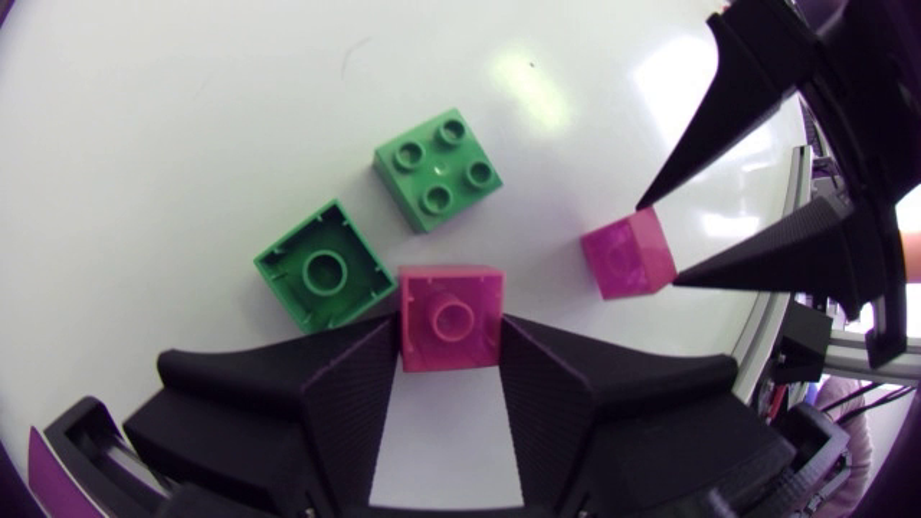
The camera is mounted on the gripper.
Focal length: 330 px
Width across the upturned red brick at (452, 305), please.
0.030 meters
please estimate depth for the upturned green brick at (325, 269)
0.091 meters
Give me the range from the camera to the upturned red brick at (452, 305).
0.093 meters
